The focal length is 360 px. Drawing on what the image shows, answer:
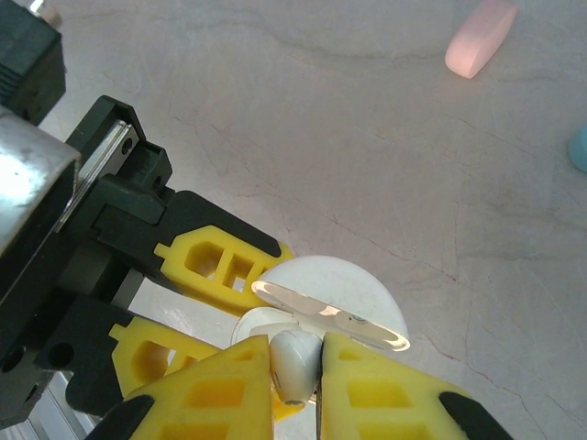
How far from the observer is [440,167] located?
28.1 centimetres

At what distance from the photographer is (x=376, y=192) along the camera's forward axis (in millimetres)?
288

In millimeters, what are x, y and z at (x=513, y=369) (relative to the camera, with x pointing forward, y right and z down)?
(238, 149, 99)

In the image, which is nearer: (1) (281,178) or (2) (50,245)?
(2) (50,245)

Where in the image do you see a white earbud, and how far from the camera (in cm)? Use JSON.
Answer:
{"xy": [293, 367], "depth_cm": 8.1}

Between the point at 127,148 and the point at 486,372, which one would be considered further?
the point at 486,372

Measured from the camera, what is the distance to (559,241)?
0.817 feet

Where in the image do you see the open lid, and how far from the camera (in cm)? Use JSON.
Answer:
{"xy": [339, 284], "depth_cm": 9.9}

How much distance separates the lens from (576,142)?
246 millimetres

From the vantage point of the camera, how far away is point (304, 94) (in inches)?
12.76

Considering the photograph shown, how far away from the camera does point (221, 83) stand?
0.35m

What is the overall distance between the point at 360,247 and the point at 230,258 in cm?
18.5

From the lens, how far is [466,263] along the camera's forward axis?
10.24 inches

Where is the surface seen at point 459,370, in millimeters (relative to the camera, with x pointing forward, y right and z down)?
(245, 117, 103)

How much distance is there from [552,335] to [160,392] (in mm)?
267

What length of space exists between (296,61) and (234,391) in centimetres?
32.1

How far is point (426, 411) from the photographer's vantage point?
0.06 m

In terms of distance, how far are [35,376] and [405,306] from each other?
0.23 metres

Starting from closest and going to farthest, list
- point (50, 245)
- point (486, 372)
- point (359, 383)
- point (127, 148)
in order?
point (359, 383), point (50, 245), point (127, 148), point (486, 372)
